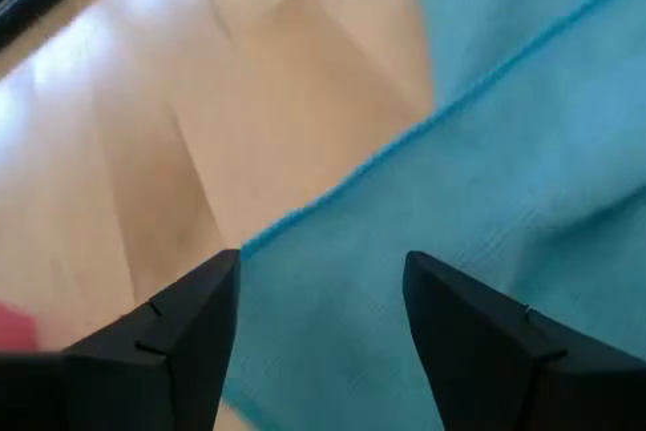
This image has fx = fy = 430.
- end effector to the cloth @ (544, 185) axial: 2.7 cm.
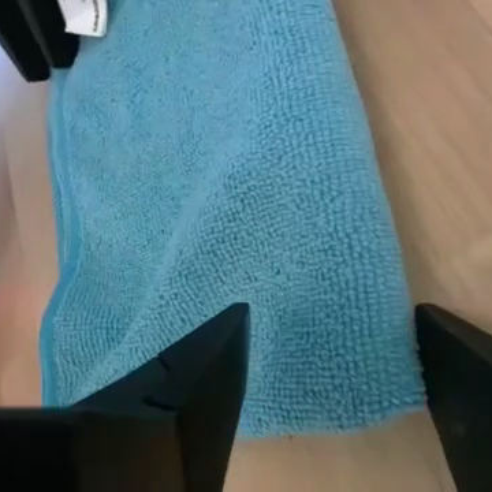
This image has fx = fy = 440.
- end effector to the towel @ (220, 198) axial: 3.0 cm.
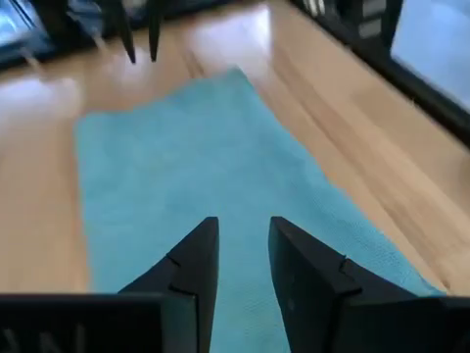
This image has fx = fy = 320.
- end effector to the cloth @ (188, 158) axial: 19.3 cm.
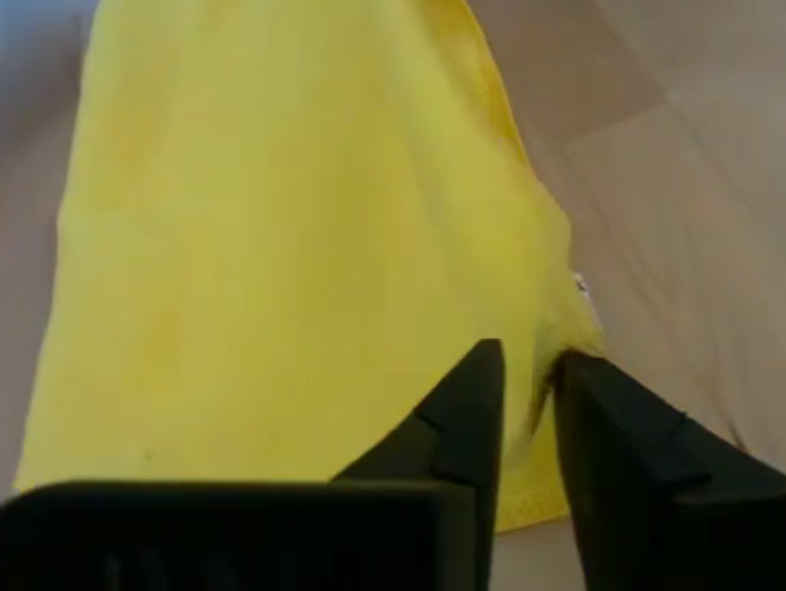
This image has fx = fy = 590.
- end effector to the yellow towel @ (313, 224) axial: 9.7 cm.
